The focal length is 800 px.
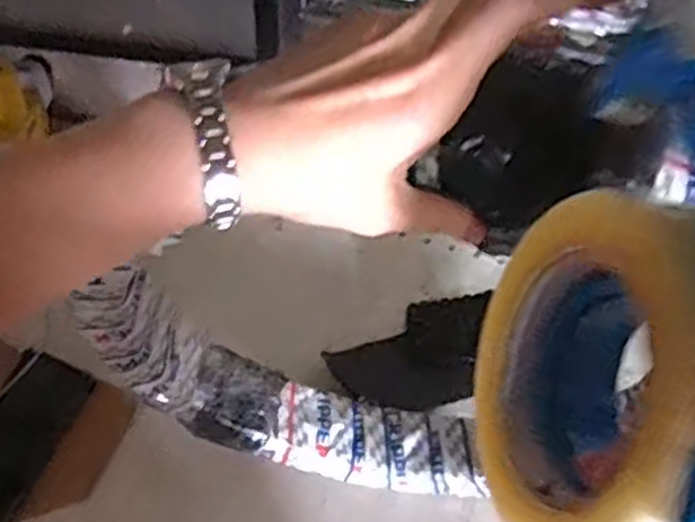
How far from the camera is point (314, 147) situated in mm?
296

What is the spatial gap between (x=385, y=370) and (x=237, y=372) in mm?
172

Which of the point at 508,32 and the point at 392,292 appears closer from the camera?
the point at 508,32

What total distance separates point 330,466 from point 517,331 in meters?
0.405

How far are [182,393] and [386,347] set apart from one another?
0.776 ft

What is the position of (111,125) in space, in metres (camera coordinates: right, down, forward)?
(-0.087, -0.049, 0.291)

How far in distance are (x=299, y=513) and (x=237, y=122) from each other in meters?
0.477

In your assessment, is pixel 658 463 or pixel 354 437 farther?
pixel 354 437

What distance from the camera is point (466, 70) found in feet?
0.952

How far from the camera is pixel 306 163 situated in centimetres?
29.7

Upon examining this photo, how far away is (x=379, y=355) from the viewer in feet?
2.519

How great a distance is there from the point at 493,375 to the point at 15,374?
21.79 inches

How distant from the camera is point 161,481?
27.19 inches

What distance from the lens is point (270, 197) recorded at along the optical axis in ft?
0.979

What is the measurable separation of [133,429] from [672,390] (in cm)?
58.1

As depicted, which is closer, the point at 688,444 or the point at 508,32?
the point at 688,444

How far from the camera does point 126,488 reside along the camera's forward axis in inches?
27.00

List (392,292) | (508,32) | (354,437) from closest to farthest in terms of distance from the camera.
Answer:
(508,32), (354,437), (392,292)

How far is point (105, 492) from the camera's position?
683 millimetres

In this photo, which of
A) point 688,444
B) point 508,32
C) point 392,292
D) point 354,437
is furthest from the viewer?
point 392,292

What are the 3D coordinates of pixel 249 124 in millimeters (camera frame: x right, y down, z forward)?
(-36, -48, 290)

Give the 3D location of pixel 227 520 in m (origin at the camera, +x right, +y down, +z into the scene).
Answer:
(-0.106, 0.228, 0.679)

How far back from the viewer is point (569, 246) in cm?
27.1
